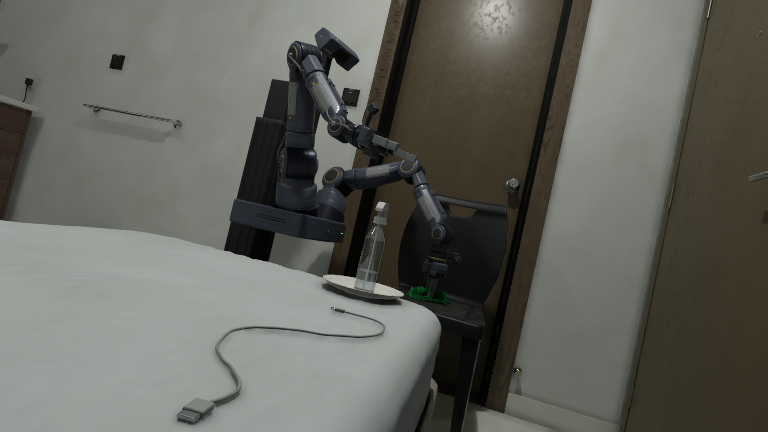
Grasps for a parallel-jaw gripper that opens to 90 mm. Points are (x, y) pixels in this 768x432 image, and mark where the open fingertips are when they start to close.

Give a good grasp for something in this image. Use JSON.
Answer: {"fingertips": [[171, 407], [218, 423]]}

